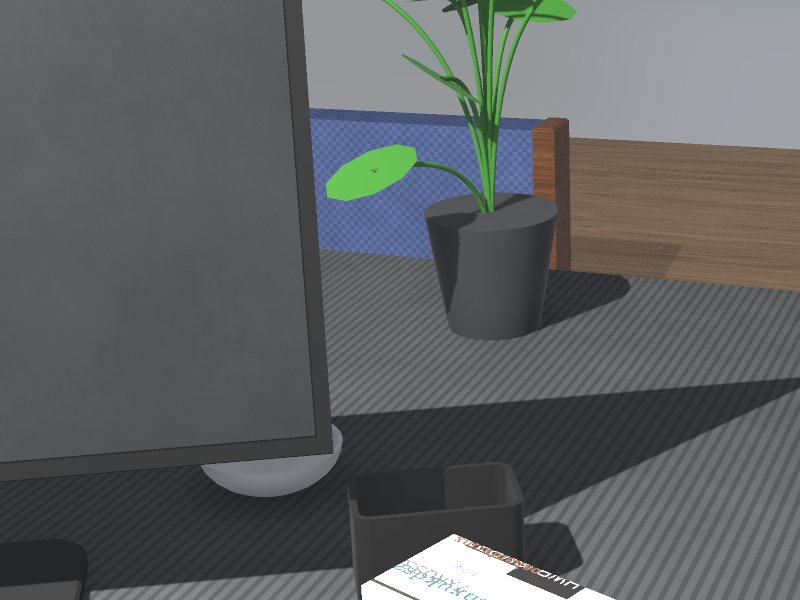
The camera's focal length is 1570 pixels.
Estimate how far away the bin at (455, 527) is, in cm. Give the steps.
Physical size: about 9.3 cm
Edges: (351, 537), (523, 521)
Apparent size = sqrt((523 - 351)^2 + (537 - 521)^2) = 173 px
Depth = focal length * physical size / apparent size = 1570 * 9.3 / 173 = 84.4 cm
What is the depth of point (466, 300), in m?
1.207
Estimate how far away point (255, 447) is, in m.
0.821
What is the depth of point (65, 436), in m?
0.808
